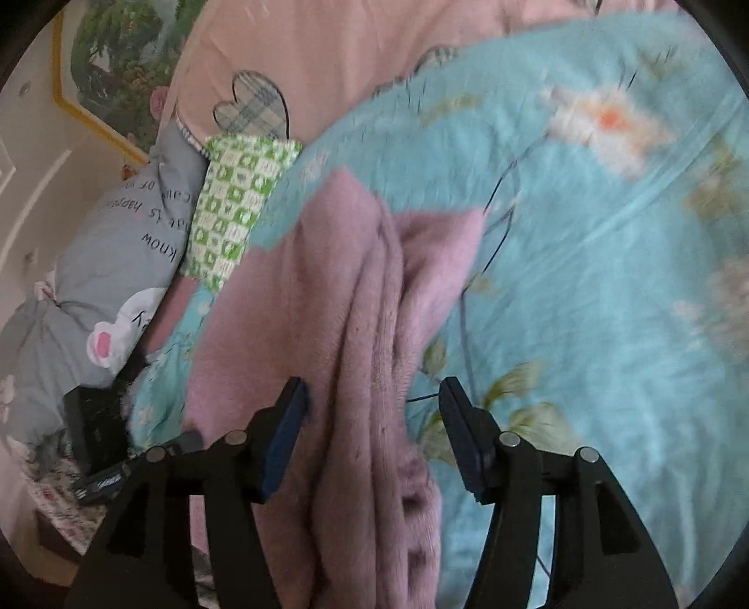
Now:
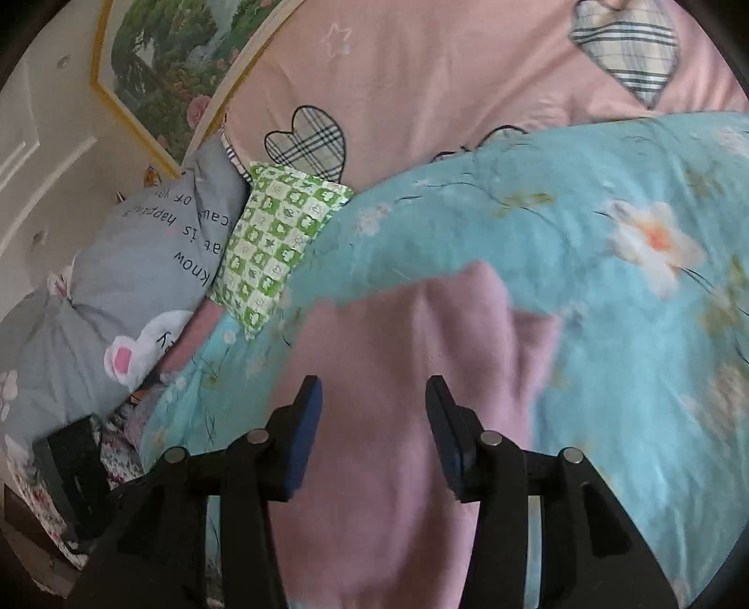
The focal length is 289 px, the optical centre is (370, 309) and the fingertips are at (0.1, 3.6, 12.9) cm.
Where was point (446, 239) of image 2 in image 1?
[374, 165]
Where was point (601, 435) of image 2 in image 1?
[551, 358]
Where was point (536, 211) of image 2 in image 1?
[461, 113]
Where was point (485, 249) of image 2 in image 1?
[410, 164]
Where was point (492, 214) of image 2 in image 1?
[418, 128]
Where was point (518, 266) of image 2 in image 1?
[442, 172]
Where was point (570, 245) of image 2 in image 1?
[501, 139]
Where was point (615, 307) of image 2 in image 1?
[558, 194]
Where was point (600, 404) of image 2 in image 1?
[546, 316]
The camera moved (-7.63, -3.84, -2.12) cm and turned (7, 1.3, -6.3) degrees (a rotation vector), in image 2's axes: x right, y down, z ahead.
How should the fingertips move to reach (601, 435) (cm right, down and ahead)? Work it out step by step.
In image 1: (551, 358)
Lens distortion: too large to triangulate
Depth ≈ 12.9 cm
Right of the camera ≈ 15.1 cm
Down from the camera ≈ 8.3 cm
Offset = (right, down, depth) − fingertips = (15.1, 8.3, 12.9) − (0.1, 3.6, 12.9) = (15.0, 4.7, 0.0) cm
Between the fingers? no
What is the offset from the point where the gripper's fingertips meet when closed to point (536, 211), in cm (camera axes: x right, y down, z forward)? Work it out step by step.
In image 1: (461, 113)
Lens distortion: too large to triangulate
Depth ≈ 24.9 cm
Right of the camera ≈ 17.0 cm
Down from the camera ≈ -10.0 cm
Offset = (right, down, depth) − fingertips = (17.0, -10.0, 24.9) − (0.1, 3.6, 12.9) = (16.9, -13.6, 12.0) cm
Between the fingers? no
